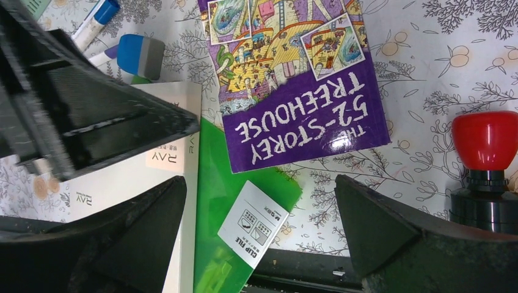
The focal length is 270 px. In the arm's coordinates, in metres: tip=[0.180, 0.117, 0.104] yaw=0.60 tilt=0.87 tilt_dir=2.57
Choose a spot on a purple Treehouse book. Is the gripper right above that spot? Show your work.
Purple Treehouse book: at (301, 109)
Going straight down, the gripper lands at: (299, 164)
Error right in the image ~ 0.001 m
Error up in the image ~ 0.044 m
Image right, in the arm's axes = (cos(yaw), sin(yaw)) = (cos(0.60), sin(0.60)) = (0.825, 0.565)
Image up, in the arm's axes = (-sin(yaw), cos(yaw)) = (-0.565, 0.825)
Move = error right * image right + error up * image up = 0.001 * (0.825, 0.565) + 0.044 * (-0.565, 0.825) = (-0.024, 0.037) m
Goal = tip + move = (0.180, 0.117) + (-0.024, 0.037) = (0.156, 0.154) m
Distance to move = sqrt((-0.024)**2 + 0.037**2) = 0.044 m
Lined up (within 0.02 m)? 0.044 >= 0.02, so no
